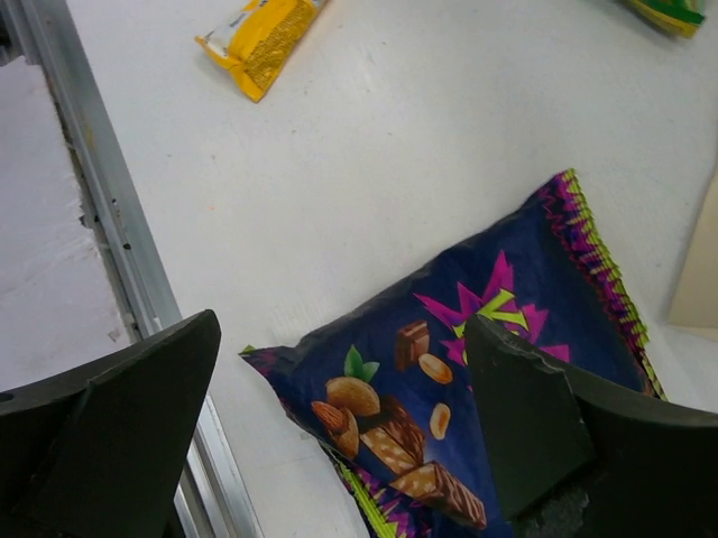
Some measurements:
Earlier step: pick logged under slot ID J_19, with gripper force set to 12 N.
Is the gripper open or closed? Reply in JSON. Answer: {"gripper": "open"}
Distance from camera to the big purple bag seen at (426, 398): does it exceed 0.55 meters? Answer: No
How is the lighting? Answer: Dim but clear enough to see
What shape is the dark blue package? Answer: It is roughly rectangular and puffed up like a pillow.
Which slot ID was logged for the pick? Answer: The pick was logged under slot ID J_19.
